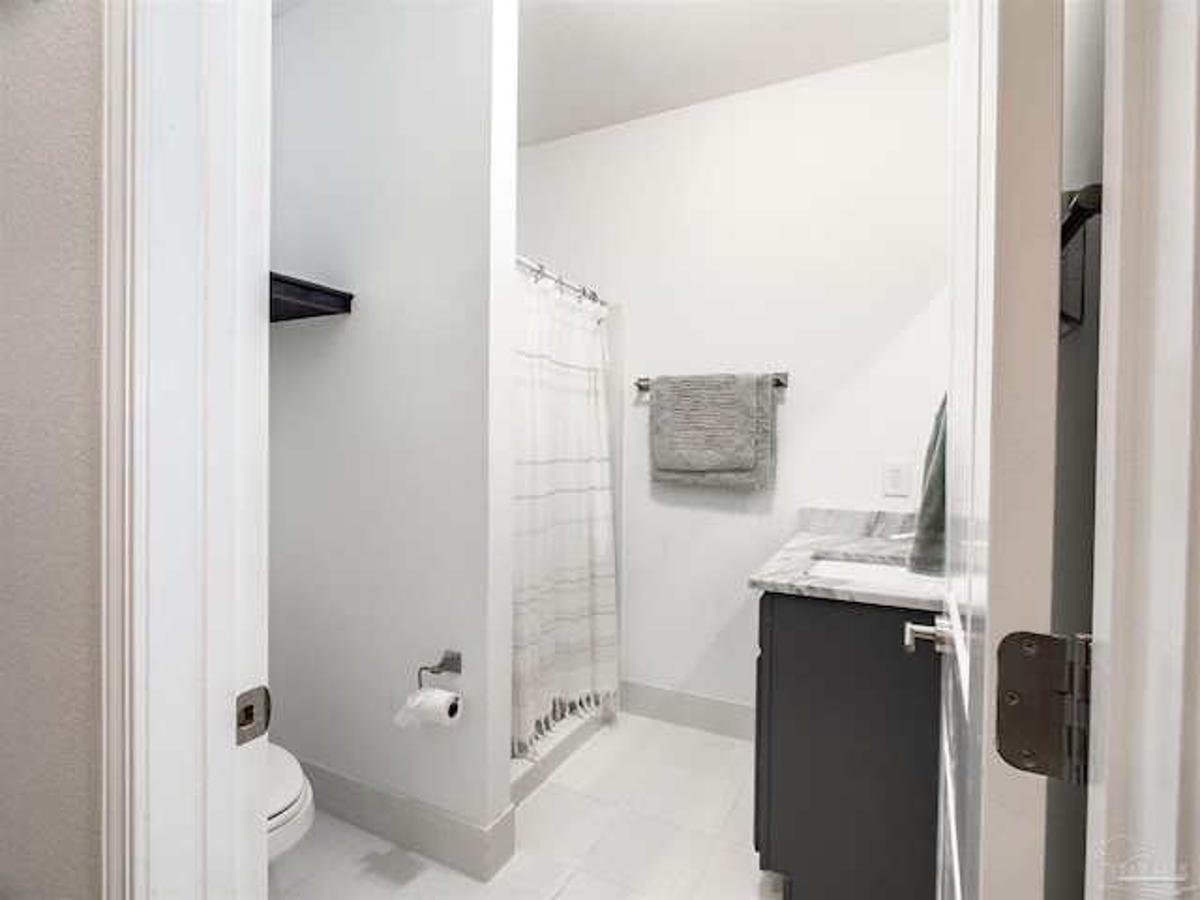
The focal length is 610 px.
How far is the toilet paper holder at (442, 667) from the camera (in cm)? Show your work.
Edge pixels: (416, 675), (462, 659)
True size ≈ 12.9 cm
Size in pixels = √((462 - 416)² + (675 - 659)²) = 49 px
Depth = focal length · true size / size in pixels = 610 · 12.9 / 49 = 160.6 cm
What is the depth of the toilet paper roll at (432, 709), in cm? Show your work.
Edge pixels: (395, 715), (461, 714)
True size ≈ 16.6 cm
Size in pixels = √((461 - 395)² + (715 - 714)²) = 66 px
Depth = focal length · true size / size in pixels = 610 · 16.6 / 66 = 153.4 cm
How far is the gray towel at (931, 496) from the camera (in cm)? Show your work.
Edge pixels: (943, 397), (940, 576)
True size ≈ 36.8 cm
Size in pixels = √((943 - 940)² + (576 - 397)²) = 179 px
Depth = focal length · true size / size in pixels = 610 · 36.8 / 179 = 125.4 cm
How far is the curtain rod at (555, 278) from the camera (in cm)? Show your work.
Edge pixels: (515, 260), (606, 307)
True size ≈ 36.7 cm
Size in pixels = √((606 - 515)² + (307 - 260)²) = 102 px
Depth = focal length · true size / size in pixels = 610 · 36.7 / 102 = 219.5 cm
